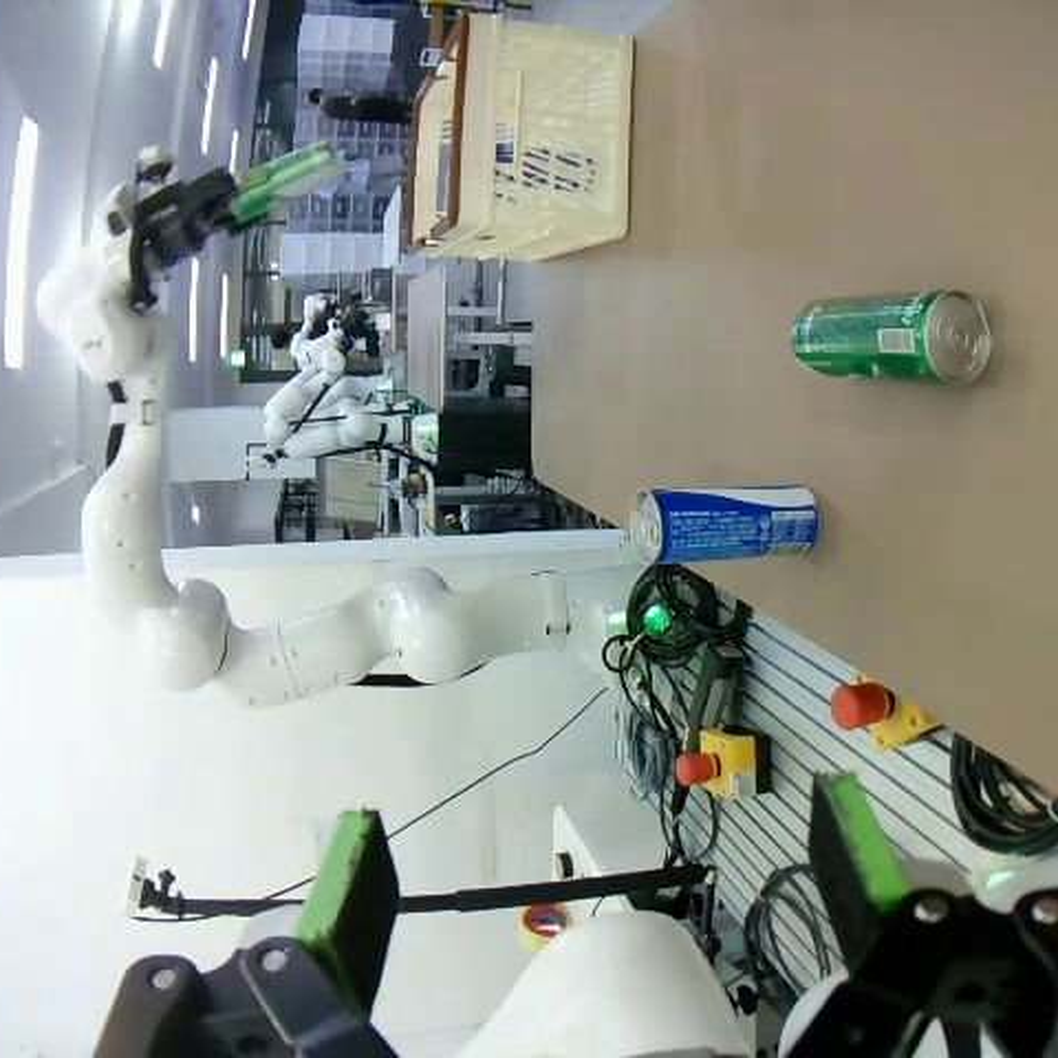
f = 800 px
- What is the length of the blue can located at (724, 527) at its widest or tallest, whichever is longer?
Options: 0.138 m | 0.091 m
- 0.138 m
- What's the actual width across the blue can located at (724, 527)?
Options: 0.049 m | 0.023 m | 0.011 m
- 0.049 m
- Estimate the camera's range to the blue can located at (724, 527).
Options: 0.544 m | 0.322 m
- 0.544 m
